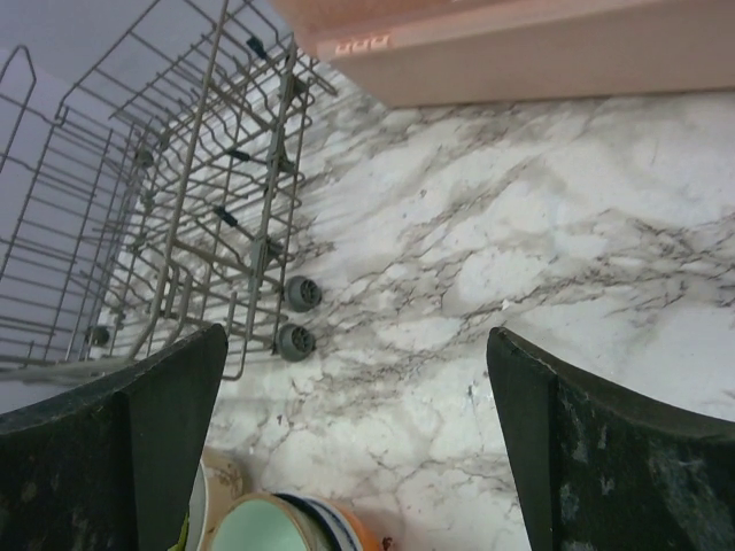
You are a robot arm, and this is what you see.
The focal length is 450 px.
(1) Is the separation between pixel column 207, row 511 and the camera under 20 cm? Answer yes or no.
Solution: No
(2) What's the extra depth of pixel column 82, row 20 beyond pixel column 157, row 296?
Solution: Roughly 35 cm.
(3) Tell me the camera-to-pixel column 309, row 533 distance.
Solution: Its depth is about 24 cm.
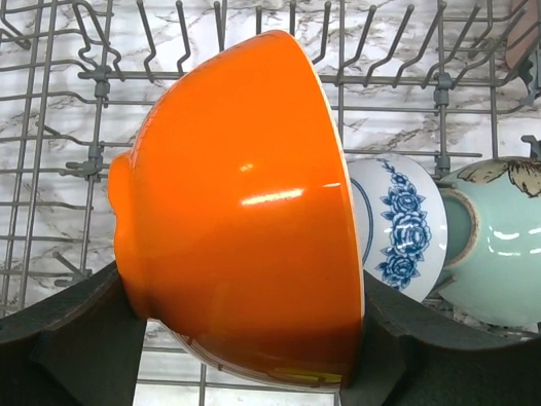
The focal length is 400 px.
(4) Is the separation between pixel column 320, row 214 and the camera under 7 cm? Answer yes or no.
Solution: No
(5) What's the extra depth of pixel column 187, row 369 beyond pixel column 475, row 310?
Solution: Roughly 8 cm.
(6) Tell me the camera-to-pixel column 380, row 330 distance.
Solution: Its depth is about 8 cm.
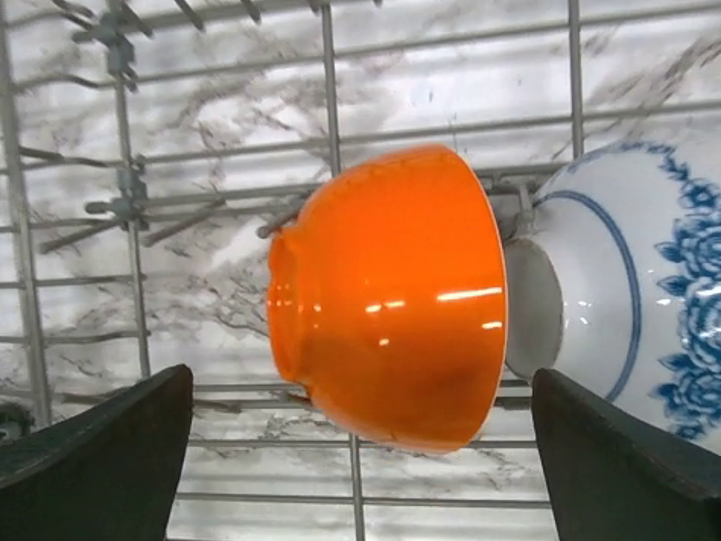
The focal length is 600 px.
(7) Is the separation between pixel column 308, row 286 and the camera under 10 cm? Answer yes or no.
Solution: No
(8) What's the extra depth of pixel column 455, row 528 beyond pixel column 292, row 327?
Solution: Roughly 11 cm.
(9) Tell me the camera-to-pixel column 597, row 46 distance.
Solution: Its depth is about 29 cm.
